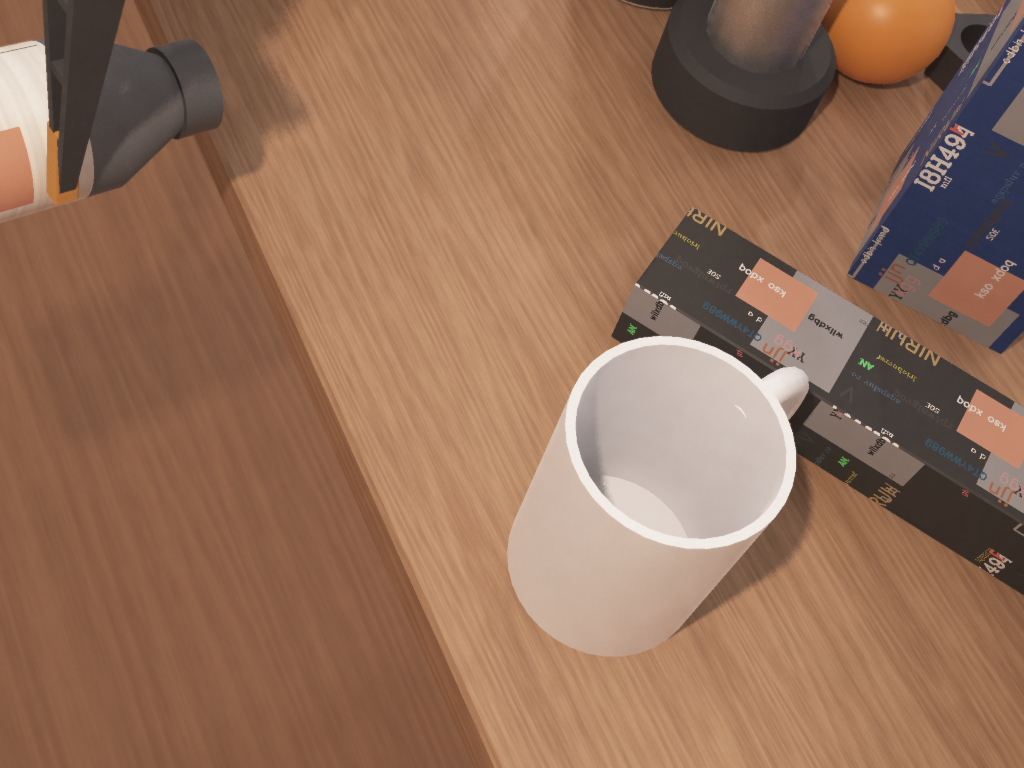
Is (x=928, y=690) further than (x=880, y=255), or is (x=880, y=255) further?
(x=880, y=255)

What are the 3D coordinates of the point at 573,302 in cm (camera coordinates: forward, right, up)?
(51.4, 2.4, 3.2)

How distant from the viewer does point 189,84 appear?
409 millimetres

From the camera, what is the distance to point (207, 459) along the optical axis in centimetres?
125.0

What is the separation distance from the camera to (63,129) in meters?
0.351

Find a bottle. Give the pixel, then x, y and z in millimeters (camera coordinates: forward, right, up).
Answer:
(123, 123), at (388, -117, 78)

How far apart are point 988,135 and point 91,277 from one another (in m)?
1.056

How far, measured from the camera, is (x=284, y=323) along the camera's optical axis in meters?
0.504

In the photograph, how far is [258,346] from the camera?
52.07 inches

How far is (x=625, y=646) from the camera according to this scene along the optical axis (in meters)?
0.434

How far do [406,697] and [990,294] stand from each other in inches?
30.76

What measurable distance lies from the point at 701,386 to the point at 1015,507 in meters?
0.134

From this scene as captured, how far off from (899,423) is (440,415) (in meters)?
0.167

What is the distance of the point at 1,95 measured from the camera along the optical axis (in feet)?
1.209

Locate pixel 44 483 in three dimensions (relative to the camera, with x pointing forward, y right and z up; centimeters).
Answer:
(120.9, -43.7, -9.3)

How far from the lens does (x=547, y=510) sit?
397 mm

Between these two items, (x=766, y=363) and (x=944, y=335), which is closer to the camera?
(x=766, y=363)

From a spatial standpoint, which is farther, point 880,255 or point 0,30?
point 0,30
